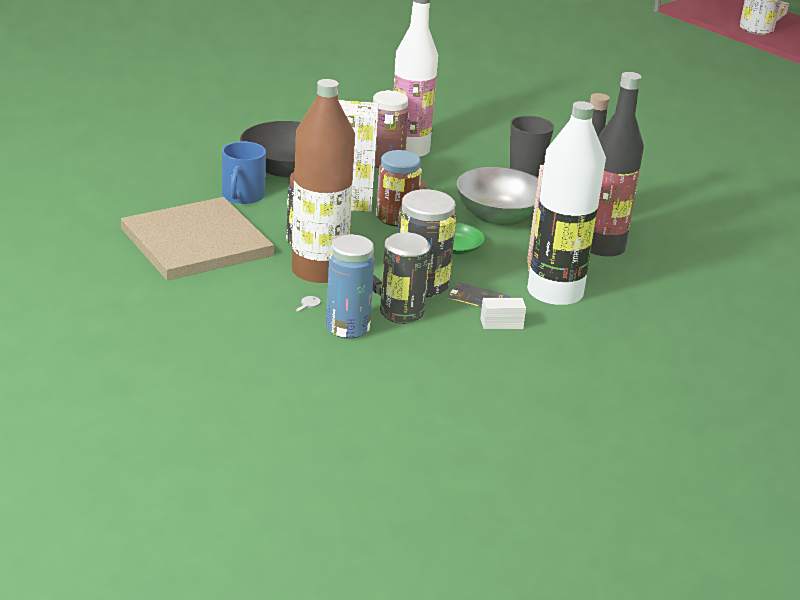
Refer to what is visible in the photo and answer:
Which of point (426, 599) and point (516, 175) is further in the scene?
point (516, 175)

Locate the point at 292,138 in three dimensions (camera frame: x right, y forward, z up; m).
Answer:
(-0.196, 2.458, 0.294)

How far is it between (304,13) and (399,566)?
184.2 cm

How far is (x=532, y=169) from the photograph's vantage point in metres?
2.396

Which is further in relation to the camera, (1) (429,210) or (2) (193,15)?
(2) (193,15)

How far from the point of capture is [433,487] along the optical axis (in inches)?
66.02

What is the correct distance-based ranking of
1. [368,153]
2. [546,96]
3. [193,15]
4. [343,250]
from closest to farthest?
[343,250] < [368,153] < [546,96] < [193,15]

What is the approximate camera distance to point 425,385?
6.117ft

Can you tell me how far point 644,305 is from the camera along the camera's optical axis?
209.0 cm

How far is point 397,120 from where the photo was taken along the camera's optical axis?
2382 millimetres

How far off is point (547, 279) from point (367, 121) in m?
0.408

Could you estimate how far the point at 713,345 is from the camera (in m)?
2.005

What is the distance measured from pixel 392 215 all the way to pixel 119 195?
464 mm

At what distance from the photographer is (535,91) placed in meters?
2.801

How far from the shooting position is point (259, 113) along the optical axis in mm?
2608

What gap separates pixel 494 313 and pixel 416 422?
270mm

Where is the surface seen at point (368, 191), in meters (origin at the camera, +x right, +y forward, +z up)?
(-0.053, 2.271, 0.182)
